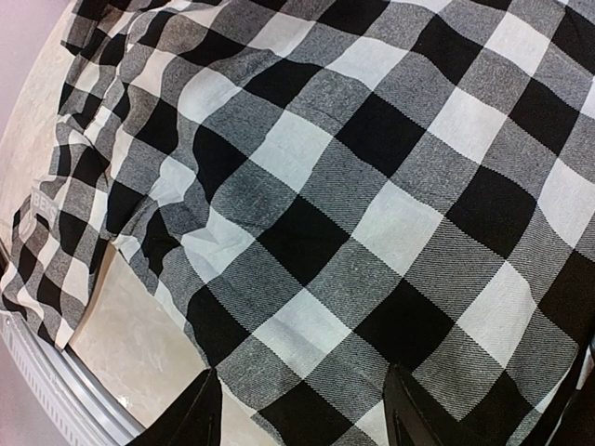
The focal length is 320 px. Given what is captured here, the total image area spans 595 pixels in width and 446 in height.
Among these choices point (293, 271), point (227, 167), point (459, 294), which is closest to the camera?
point (459, 294)

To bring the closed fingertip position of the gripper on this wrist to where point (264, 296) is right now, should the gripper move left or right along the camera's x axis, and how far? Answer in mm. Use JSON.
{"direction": "left", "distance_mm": 19}

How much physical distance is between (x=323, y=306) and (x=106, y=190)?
0.220 m

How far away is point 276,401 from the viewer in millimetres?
154

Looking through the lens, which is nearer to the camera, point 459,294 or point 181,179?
point 459,294

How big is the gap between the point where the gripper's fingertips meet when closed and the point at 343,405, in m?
0.068

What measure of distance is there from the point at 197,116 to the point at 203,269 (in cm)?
10.0

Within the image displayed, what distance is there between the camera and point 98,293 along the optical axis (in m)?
0.244

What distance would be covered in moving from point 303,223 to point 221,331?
0.247 feet

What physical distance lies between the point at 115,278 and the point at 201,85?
17.2cm

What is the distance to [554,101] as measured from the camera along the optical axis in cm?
14.5

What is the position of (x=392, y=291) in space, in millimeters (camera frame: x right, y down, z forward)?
(47, 35, 152)

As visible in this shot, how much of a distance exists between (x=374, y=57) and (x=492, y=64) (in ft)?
0.263

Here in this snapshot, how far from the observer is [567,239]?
5.15 inches

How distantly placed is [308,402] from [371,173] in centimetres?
12.9

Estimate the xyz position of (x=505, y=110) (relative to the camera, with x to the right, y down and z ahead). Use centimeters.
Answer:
(12.6, -6.8, 15.7)

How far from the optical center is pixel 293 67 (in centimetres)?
19.9

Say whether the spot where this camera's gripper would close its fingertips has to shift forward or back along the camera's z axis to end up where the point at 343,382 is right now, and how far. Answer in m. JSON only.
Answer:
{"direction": "forward", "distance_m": 0.052}

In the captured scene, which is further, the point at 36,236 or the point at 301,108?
the point at 36,236

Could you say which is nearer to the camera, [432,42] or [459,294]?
[459,294]

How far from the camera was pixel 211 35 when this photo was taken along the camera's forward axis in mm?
223

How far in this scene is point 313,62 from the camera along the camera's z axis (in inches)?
7.85

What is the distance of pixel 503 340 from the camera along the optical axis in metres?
0.122

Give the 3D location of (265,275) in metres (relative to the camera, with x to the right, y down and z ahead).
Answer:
(-0.018, 0.029, 0.168)

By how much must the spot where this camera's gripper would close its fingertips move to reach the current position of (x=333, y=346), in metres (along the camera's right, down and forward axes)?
(0.016, 0.011, 0.060)

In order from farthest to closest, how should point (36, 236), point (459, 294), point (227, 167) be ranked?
point (36, 236)
point (227, 167)
point (459, 294)

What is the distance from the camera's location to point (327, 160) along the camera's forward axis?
0.586 feet
